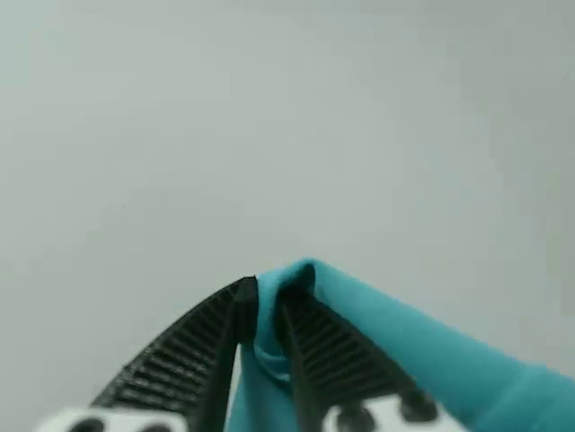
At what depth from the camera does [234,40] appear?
1.199ft

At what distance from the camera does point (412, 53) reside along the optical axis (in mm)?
378

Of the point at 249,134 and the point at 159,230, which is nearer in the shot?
the point at 159,230

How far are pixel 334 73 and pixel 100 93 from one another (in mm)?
200

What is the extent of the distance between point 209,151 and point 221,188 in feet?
0.110

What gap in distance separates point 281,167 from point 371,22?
17.7cm

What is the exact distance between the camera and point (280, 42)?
0.369 m

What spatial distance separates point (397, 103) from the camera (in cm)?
35.8

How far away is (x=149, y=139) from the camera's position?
32.4 centimetres

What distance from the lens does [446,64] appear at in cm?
37.7

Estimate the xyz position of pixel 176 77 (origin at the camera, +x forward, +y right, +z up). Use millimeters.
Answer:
(347, -93, 118)

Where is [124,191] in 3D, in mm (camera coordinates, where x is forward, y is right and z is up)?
(308, -122, 20)

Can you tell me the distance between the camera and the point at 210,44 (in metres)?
0.362

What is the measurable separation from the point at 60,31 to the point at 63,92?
0.064 meters

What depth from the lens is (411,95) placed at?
0.362 metres

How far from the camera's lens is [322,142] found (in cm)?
33.8

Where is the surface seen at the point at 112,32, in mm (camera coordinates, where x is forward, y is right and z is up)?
(356, -151, 161)

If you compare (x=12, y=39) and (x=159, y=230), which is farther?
(x=12, y=39)

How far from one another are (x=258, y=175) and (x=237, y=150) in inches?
1.09

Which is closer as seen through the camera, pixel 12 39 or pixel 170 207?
pixel 170 207

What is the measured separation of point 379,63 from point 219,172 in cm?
18.1
